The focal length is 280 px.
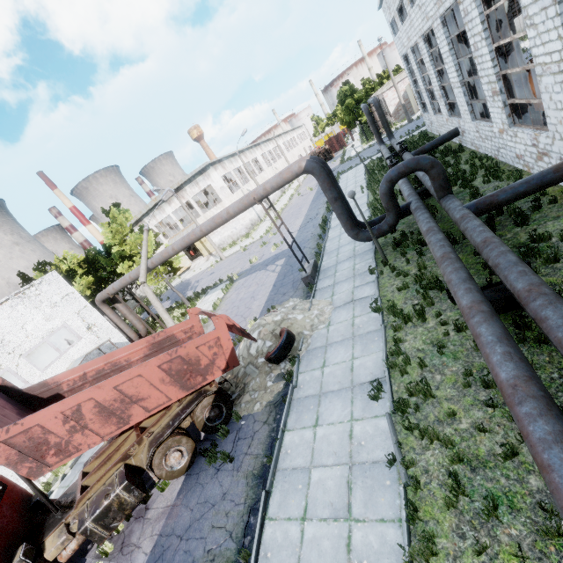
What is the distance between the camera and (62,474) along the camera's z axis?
13.1 meters

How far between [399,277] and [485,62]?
910cm

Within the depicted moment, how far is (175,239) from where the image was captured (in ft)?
132

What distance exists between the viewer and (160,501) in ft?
27.2

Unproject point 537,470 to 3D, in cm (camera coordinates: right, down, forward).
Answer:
(400, 295, 440)

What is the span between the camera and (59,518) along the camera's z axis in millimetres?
7664

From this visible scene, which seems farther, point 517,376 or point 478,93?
point 478,93

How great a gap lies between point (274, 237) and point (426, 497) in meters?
24.7

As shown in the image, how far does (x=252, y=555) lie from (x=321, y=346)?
572 centimetres

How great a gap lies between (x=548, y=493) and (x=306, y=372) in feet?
19.6

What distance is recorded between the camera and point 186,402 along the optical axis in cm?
900

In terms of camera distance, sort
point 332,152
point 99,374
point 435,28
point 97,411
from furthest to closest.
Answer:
point 332,152 > point 435,28 > point 99,374 > point 97,411

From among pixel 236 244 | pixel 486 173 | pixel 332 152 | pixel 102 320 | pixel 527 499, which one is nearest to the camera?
pixel 527 499

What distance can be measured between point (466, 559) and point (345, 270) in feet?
34.6

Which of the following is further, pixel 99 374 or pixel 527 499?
pixel 99 374

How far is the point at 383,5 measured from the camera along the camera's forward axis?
22.8m

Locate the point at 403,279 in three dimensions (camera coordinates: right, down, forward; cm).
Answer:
(419, -8, 969)

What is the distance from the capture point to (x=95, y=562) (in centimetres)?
784

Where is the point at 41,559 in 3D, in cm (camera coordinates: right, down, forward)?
(-603, 700, 708)

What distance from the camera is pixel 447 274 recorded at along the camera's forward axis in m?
7.34

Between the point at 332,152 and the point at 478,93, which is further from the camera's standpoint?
the point at 332,152

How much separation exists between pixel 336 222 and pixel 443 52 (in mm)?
10574

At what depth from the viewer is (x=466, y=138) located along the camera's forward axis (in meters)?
17.2
